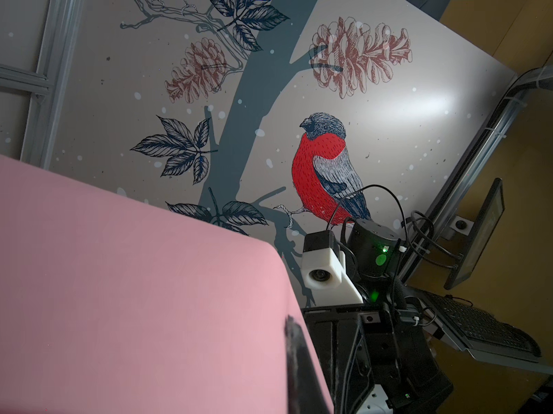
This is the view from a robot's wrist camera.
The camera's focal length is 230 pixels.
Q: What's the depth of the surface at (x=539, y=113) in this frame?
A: The depth is 23 inches.
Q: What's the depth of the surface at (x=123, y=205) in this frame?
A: The depth is 3 inches.
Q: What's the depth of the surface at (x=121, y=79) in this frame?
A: The depth is 23 inches.
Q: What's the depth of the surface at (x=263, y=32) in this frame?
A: The depth is 21 inches.
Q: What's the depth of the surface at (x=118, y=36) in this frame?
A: The depth is 22 inches.
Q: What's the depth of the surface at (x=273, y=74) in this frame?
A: The depth is 22 inches.
